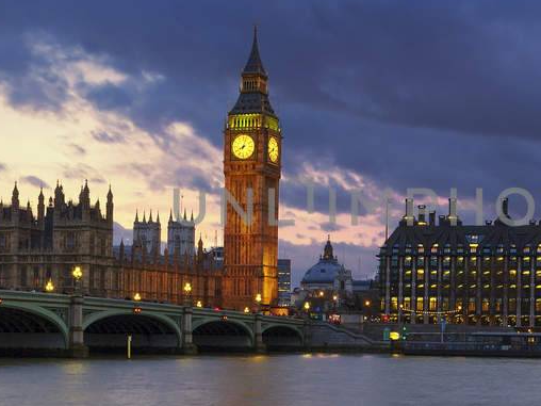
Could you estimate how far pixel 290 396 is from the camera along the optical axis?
66607 mm

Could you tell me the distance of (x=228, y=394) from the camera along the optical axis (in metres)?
67.3

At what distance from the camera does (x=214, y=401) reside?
6291 centimetres

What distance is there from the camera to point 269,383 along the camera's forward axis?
256 feet

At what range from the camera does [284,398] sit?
65757mm

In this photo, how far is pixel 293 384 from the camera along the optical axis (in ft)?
255

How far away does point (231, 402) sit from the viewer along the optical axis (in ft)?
204

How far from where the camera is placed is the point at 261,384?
76.7 meters
